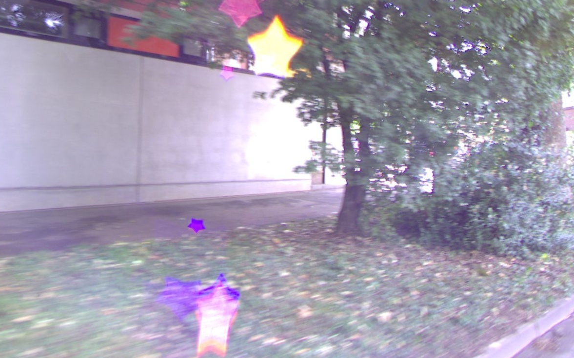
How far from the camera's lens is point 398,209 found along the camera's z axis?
708cm

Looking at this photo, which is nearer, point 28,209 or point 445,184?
point 445,184

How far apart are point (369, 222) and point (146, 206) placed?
167 inches

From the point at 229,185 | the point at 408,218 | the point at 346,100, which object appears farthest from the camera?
the point at 229,185

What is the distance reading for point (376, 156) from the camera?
5.23 m

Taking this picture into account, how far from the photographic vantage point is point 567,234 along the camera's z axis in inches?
252

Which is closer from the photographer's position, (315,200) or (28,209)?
(28,209)

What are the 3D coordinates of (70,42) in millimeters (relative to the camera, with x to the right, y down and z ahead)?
(-4086, -2480, 8534)

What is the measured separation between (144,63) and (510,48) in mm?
6946

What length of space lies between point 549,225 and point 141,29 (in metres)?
5.59

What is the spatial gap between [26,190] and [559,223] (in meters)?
8.21

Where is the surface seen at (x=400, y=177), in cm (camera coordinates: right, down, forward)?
(122, -3, 563)

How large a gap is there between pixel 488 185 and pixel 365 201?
1.63 metres

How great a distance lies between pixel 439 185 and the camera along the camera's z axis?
260 inches

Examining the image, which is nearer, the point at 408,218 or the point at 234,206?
the point at 408,218

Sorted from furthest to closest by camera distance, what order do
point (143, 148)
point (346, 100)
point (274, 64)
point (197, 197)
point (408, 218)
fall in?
point (197, 197)
point (143, 148)
point (408, 218)
point (274, 64)
point (346, 100)

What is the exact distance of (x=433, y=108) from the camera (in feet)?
19.3

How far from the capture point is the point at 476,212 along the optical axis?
24.1 feet

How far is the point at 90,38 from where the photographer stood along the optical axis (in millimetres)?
8871

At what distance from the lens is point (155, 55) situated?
10.0 metres

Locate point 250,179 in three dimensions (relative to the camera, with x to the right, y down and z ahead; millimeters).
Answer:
(-946, -1, 12433)

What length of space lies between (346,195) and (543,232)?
2.39 metres

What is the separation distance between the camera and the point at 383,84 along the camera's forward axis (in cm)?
499
